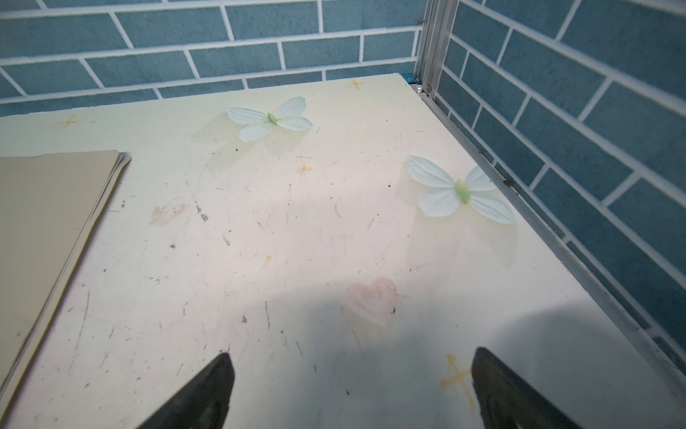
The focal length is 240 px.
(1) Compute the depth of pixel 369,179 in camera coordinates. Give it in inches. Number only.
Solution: 9.6
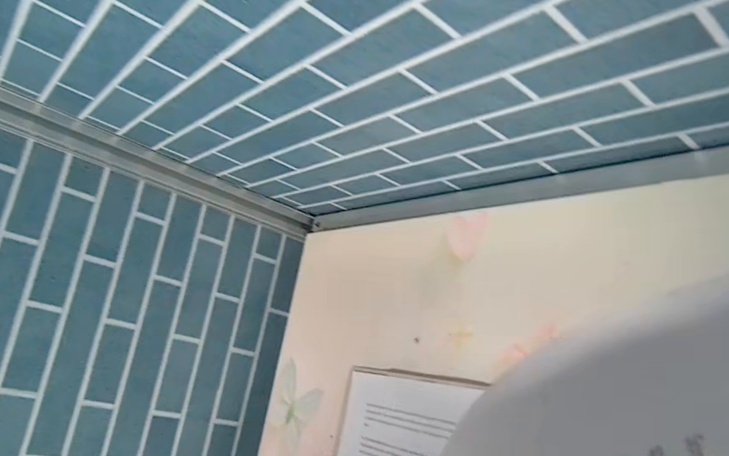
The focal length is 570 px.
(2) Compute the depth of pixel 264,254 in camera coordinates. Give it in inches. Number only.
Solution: 32.5
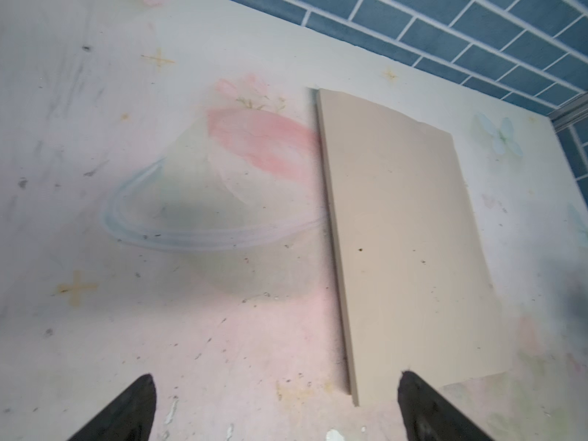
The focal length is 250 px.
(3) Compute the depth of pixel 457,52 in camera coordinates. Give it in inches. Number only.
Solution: 18.5
